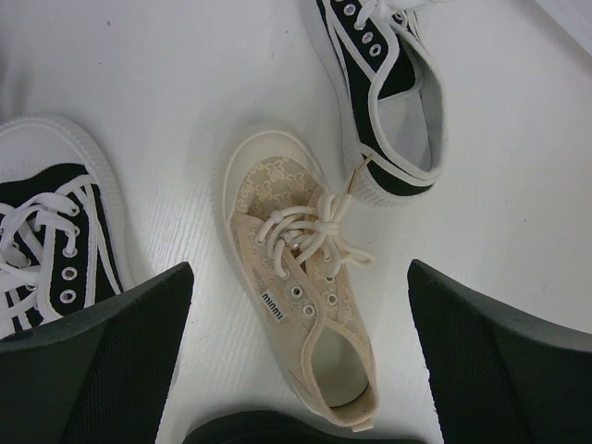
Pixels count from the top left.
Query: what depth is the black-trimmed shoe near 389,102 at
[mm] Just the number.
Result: 311
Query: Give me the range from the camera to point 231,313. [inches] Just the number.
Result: 12.6
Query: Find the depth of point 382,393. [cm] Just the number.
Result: 34.9
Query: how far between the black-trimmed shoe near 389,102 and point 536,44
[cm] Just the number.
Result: 19.4
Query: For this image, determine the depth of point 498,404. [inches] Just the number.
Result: 3.1
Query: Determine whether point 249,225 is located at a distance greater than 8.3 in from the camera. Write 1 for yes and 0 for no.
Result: 1
